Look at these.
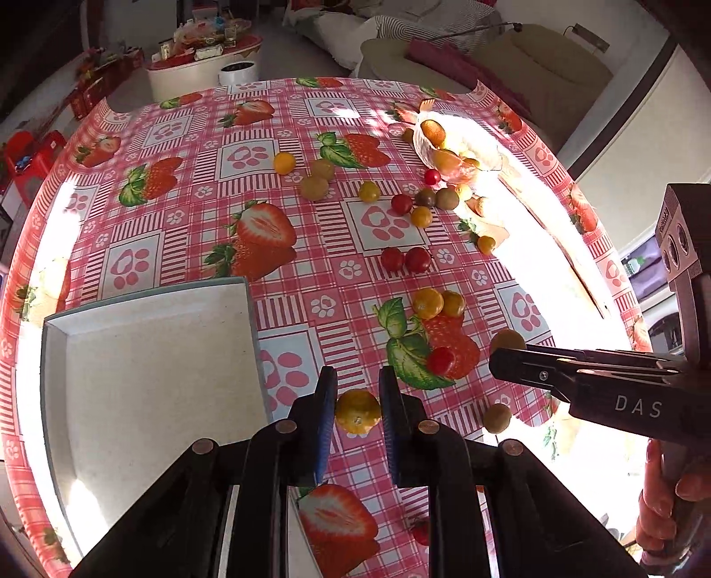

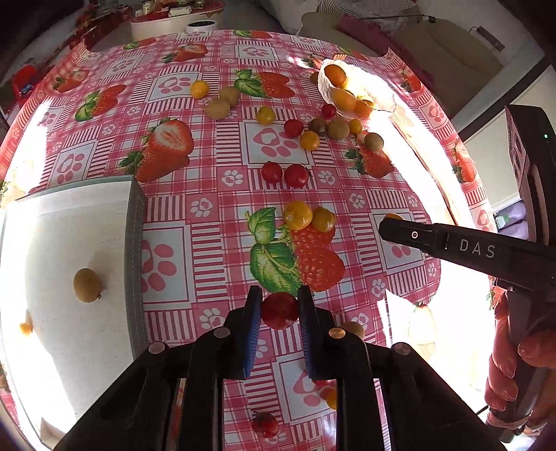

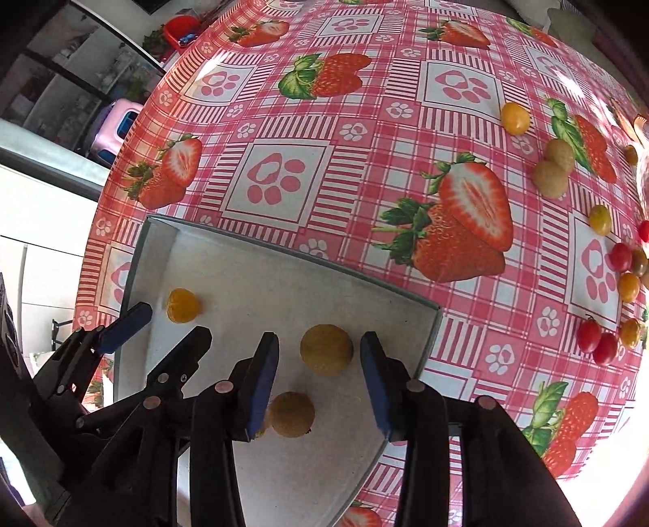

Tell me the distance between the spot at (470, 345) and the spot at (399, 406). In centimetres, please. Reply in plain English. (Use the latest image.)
They're about 7.7 centimeters apart.
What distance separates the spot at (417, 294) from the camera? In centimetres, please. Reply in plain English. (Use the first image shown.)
21.5 centimeters.
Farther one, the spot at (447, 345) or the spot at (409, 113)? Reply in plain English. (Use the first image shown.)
I'd go with the spot at (409, 113).
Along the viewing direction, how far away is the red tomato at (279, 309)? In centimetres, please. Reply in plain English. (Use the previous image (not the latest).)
Roughly 11.1 centimeters from the viewpoint.
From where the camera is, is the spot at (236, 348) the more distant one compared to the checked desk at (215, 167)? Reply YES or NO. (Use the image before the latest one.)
NO
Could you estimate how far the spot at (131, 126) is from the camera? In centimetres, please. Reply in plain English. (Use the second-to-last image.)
It's roughly 18.2 centimeters from the lens.
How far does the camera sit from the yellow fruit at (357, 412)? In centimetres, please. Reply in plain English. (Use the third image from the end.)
That's 11.1 centimeters.
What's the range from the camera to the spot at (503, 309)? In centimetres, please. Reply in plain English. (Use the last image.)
The camera is 11.2 centimeters from the spot at (503, 309).
